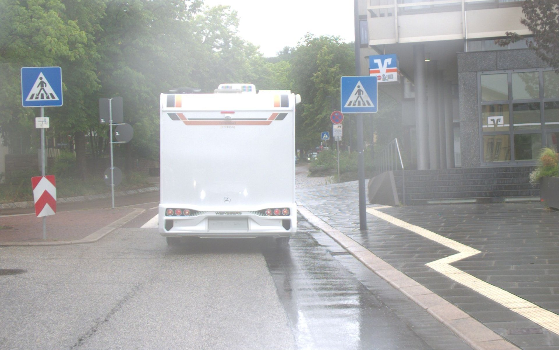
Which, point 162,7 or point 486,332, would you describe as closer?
point 486,332

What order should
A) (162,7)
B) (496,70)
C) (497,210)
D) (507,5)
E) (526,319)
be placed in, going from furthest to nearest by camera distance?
(162,7), (507,5), (496,70), (497,210), (526,319)

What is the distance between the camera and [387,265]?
14036 millimetres

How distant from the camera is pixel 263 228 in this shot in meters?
15.9

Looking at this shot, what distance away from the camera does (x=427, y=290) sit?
11.4m

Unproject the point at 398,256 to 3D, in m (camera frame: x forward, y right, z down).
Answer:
(15.22, 1.84, 1.28)

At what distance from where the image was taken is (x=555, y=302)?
9783 mm

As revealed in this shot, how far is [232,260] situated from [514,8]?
24.0 m

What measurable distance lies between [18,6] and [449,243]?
10.7 meters

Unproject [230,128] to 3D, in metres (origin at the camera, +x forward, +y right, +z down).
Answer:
(15.86, -0.75, -0.67)

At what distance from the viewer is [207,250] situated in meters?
15.9

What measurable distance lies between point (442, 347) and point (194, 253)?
26.7 ft

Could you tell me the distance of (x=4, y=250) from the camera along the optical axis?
57.3 ft

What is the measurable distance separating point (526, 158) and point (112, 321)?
25.1m

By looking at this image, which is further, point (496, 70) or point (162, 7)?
point (162, 7)

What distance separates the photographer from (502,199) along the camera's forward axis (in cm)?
2588

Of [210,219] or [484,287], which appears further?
[210,219]

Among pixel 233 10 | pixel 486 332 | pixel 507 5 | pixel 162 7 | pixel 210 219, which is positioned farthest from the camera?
pixel 233 10

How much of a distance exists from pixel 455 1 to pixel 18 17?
80.6 ft

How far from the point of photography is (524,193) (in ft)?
85.6

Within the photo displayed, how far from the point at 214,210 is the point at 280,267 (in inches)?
55.4

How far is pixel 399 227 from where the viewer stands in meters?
20.2

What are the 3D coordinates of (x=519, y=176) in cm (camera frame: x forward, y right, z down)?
(2726, 661, 15)
